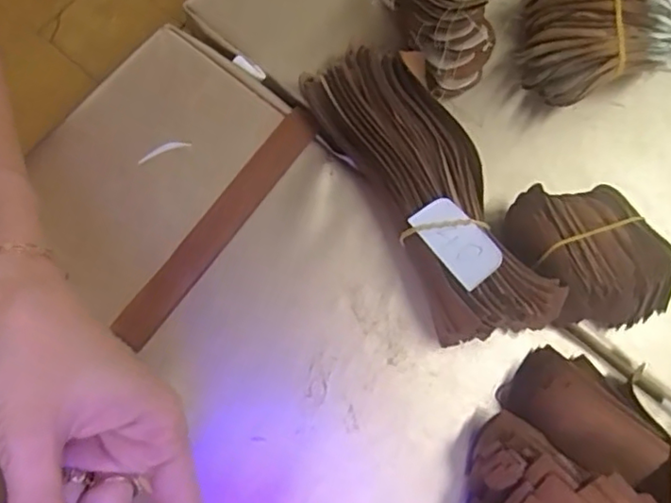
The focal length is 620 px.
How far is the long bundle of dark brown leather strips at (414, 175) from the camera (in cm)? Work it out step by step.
Edge pixels: (346, 52), (515, 332)
Actual size ≈ 18.5 cm
Apparent size = √((515 - 346)² + (332 - 52)²) = 327 px
Depth = focal length × actual size / apparent size = 620 × 18.5 / 327 = 35.1 cm
